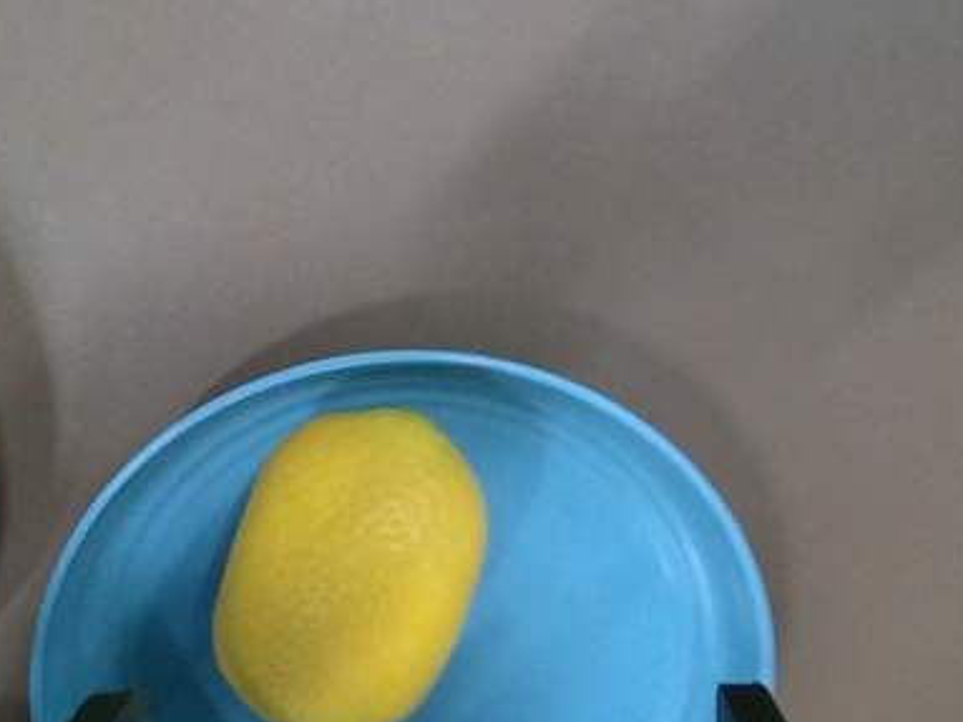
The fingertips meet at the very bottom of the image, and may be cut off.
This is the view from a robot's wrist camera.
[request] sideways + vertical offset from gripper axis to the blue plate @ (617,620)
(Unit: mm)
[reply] 46 mm right and 30 mm down
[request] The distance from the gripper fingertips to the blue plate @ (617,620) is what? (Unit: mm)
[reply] 119 mm
